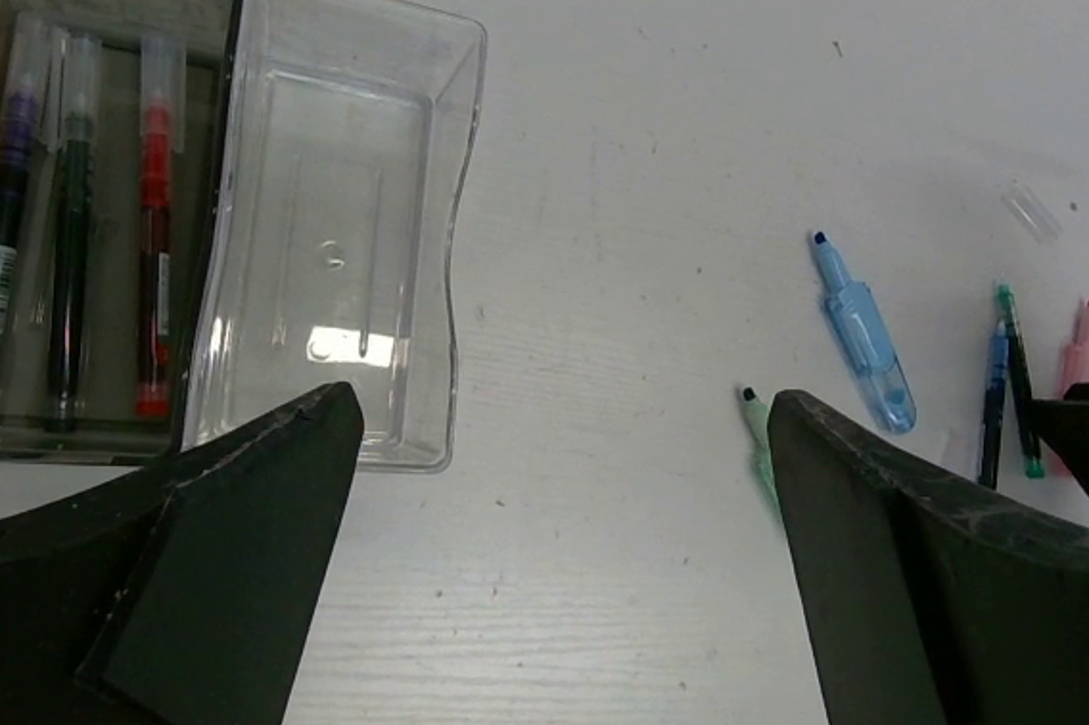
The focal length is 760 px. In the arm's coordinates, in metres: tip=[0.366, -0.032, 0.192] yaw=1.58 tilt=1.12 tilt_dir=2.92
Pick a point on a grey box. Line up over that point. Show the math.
Grey box: pixel (104, 198)
Going straight down, the gripper lands at: (397, 432)
Error right in the picture ≈ -0.110 m
Error up in the picture ≈ 0.082 m
Picture right, in the arm's axes = (cos(yaw), sin(yaw)) = (cos(1.58), sin(1.58)) = (-0.009, 1.000)
Picture up, in the arm's axes = (-sin(yaw), cos(yaw)) = (-1.000, -0.009)
Move = error right * picture right + error up * picture up = -0.110 * (-0.009, 1.000) + 0.082 * (-1.000, -0.009) = (-0.081, -0.111) m
Goal = tip + move = (0.366, -0.032) + (-0.081, -0.111) = (0.285, -0.143) m
Length of the move = sqrt((-0.081)^2 + (-0.111)^2) = 0.137 m
Already lined up (within 0.02 m)? 0.137 >= 0.02, so no
